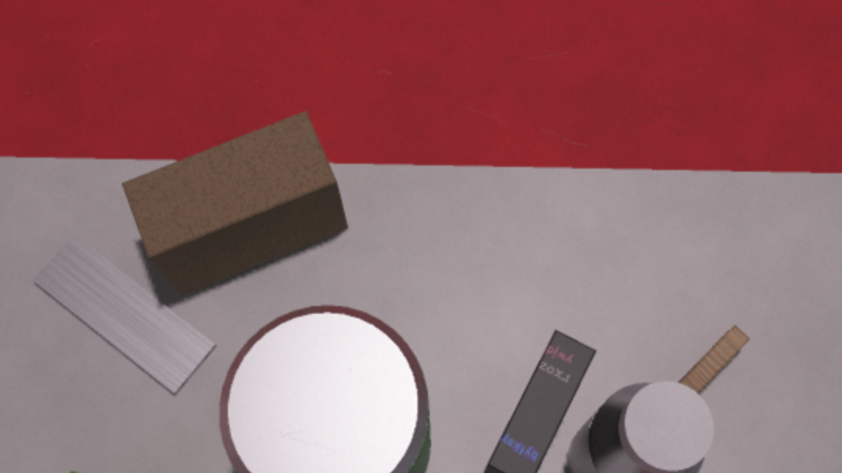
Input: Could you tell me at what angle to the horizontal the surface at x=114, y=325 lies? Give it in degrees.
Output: 0
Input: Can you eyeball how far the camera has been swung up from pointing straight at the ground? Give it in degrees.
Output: 18
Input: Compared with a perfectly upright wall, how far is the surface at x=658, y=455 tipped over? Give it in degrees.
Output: 90
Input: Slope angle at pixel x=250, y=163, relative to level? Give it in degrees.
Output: 0
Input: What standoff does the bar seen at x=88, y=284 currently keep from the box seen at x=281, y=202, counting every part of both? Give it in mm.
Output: 8
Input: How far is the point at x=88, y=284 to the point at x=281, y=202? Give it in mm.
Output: 115
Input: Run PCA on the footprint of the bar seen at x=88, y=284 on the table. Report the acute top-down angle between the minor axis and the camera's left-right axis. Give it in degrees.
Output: 50
